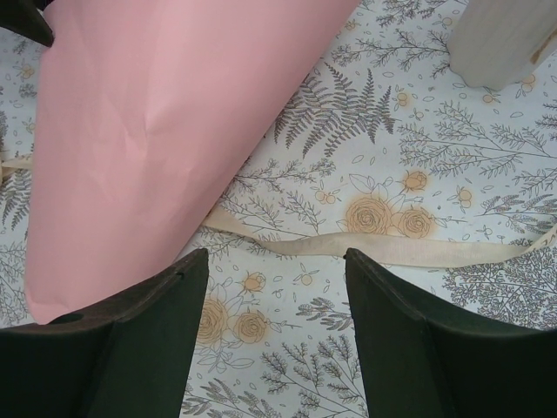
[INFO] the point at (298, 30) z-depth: 247 millimeters.
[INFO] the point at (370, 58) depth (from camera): 337 millimeters.
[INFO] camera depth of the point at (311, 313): 297 millimeters.
